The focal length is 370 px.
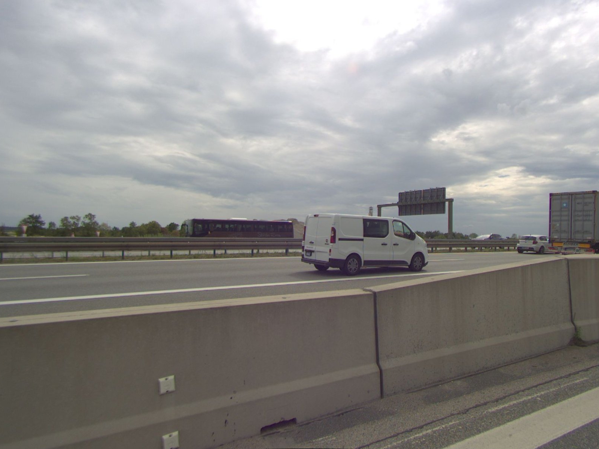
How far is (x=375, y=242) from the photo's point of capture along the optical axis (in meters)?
12.4

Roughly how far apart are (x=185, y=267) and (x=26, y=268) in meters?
4.69

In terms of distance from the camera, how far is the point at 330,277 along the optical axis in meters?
10.7

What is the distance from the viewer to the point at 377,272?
1186 cm

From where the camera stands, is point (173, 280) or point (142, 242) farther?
point (142, 242)

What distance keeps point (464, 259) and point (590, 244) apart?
9.61 metres

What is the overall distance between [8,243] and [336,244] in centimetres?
1202

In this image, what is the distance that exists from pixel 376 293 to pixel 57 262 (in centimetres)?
1150

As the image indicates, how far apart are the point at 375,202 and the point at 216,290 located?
211 ft

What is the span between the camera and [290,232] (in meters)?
10.9

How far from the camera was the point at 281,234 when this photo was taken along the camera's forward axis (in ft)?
36.7

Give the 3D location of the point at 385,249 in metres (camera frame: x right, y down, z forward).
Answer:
(2.98, 0.81, 12.61)

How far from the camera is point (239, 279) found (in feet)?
32.4

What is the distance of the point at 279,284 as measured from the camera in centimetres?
922

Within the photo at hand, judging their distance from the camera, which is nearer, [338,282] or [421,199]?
[338,282]

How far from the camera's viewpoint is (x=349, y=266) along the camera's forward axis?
13.5 m

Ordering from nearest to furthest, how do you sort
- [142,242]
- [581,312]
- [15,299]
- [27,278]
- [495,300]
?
[495,300] < [581,312] < [15,299] < [27,278] < [142,242]

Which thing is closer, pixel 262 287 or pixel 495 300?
pixel 495 300

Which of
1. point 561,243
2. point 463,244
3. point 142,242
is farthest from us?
point 463,244

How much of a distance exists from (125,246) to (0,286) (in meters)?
7.35

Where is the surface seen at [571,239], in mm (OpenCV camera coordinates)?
(15623, 843, 20602)

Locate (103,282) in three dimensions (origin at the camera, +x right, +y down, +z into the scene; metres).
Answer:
(-4.69, 1.35, 9.02)

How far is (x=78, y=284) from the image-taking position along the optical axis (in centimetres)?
870
